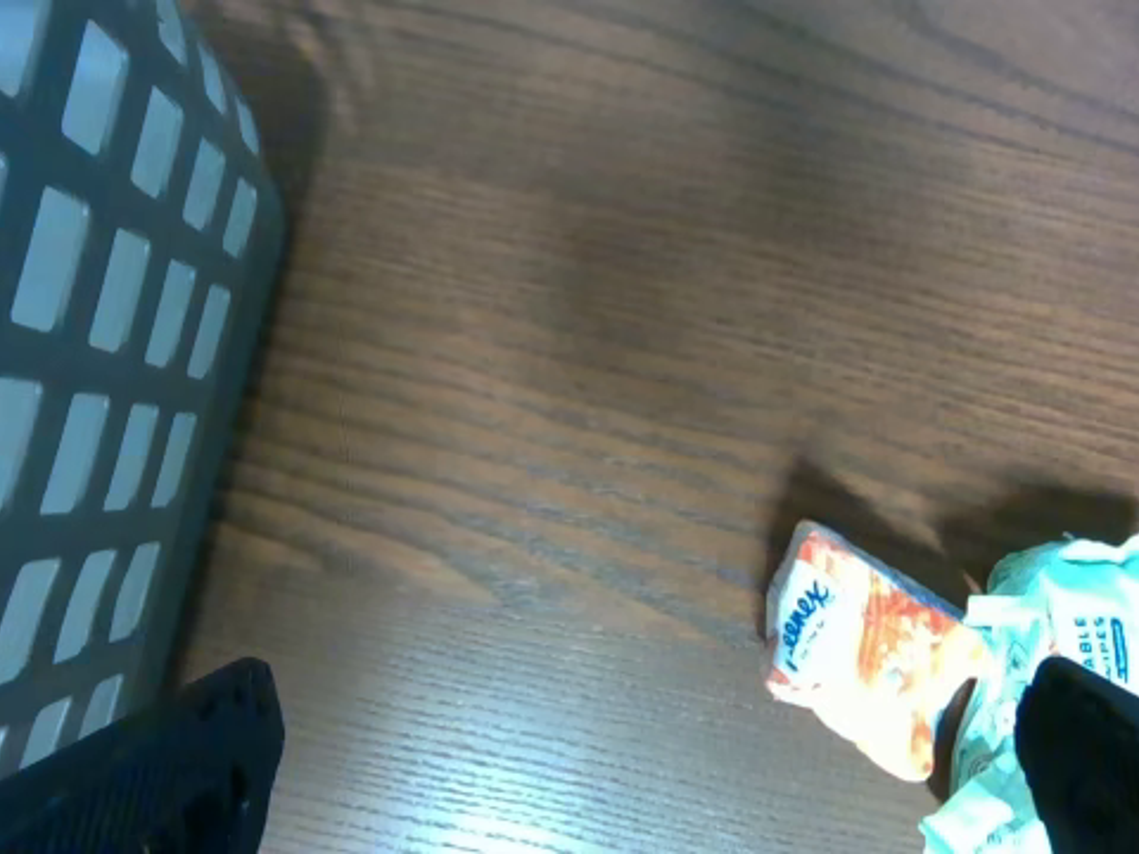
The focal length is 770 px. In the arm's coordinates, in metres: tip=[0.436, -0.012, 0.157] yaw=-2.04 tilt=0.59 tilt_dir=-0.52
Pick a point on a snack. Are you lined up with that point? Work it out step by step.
Snack: pixel (874, 653)
Spot straight below the gripper: (625, 595)
Gap right in the picture: about 0.070 m
Gap up in the picture: about -0.012 m
Picture right, in the arm's axes = (cos(yaw), sin(yaw)) = (cos(-2.04), sin(-2.04)) = (-0.452, -0.892)
Picture up, in the arm's axes = (-sin(yaw), cos(yaw)) = (0.892, -0.452)
Move = gap right * picture right + gap up * picture up = 0.070 * (-0.452, -0.892) + (-0.012) * (0.892, -0.452) = (-0.042, -0.057) m
Goal = tip + move = (0.436, -0.012) + (-0.042, -0.057) = (0.394, -0.069) m
Distance to move = sqrt((-0.042)^2 + (-0.057)^2) = 0.071 m
Lined up (within 0.02 m)? 0.071 >= 0.02, so no
